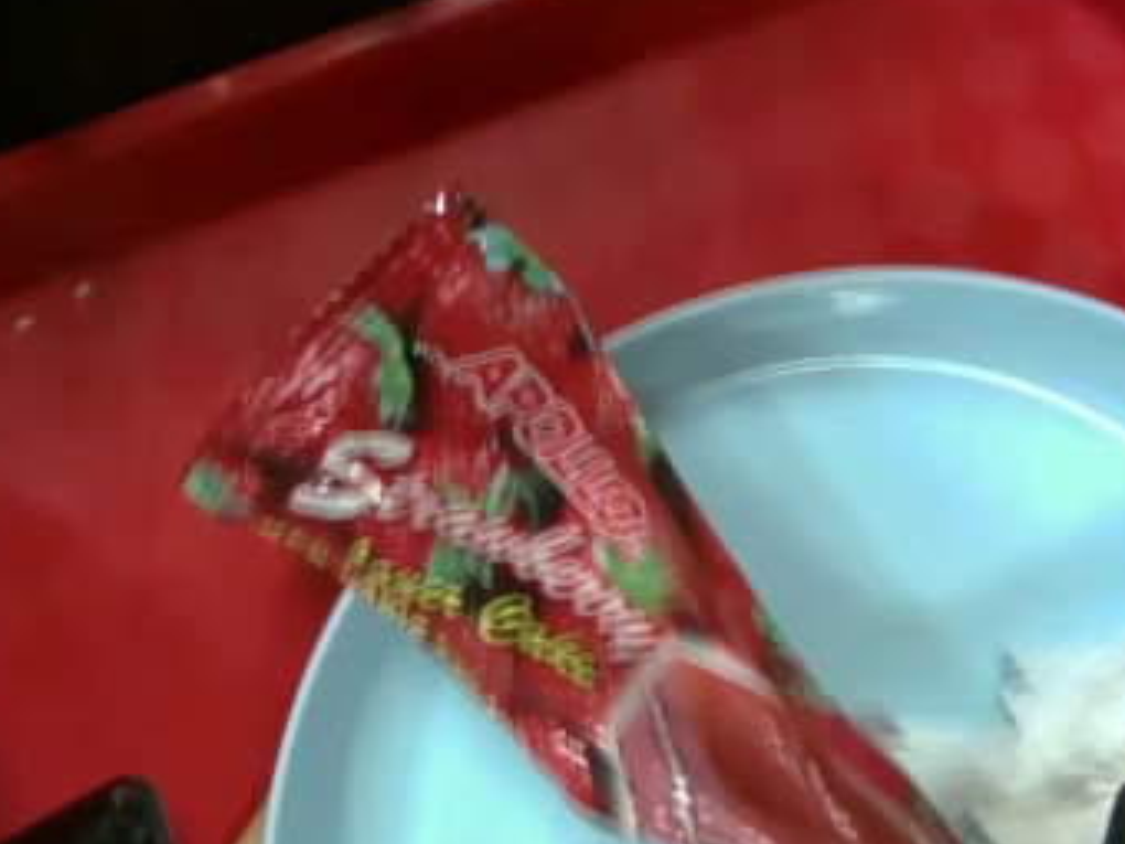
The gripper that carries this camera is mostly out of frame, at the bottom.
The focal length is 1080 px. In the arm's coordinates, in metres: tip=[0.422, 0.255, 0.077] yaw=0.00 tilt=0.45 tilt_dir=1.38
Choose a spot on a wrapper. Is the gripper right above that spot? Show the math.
Wrapper: pixel (441, 458)
Spot straight below the gripper: (602, 705)
Gap right in the image ≈ -0.021 m
Gap up in the image ≈ 0.032 m
Image right, in the arm's axes = (cos(yaw), sin(yaw)) = (cos(0.00), sin(0.00)) = (1.000, 0.000)
Image up, in the arm's axes = (-sin(yaw), cos(yaw)) = (0.000, 1.000)
Move = gap right · image right + gap up · image up = -0.021 · (1.000, 0.000) + 0.032 · (0.000, 1.000) = (-0.021, 0.032) m
Goal = tip + move = (0.422, 0.255) + (-0.021, 0.032) = (0.401, 0.287) m
Length of the move = √((-0.021)² + 0.032²) = 0.038 m
Lined up (within 0.02 m)? 0.038 ≥ 0.02, so no
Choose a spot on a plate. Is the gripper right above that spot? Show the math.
Plate: pixel (994, 474)
Spot straight below the gripper: (602, 705)
Gap right in the image ≈ 0.062 m
Gap up in the image ≈ 0.030 m
Image right, in the arm's axes = (cos(yaw), sin(yaw)) = (cos(0.00), sin(0.00)) = (1.000, 0.000)
Image up, in the arm's axes = (-sin(yaw), cos(yaw)) = (0.000, 1.000)
Move = gap right · image right + gap up · image up = 0.062 · (1.000, 0.000) + 0.030 · (0.000, 1.000) = (0.062, 0.030) m
Goal = tip + move = (0.422, 0.255) + (0.062, 0.030) = (0.484, 0.285) m
Length of the move = √(0.062² + 0.030²) = 0.069 m
Lined up (within 0.02 m)? 0.069 ≥ 0.02, so no
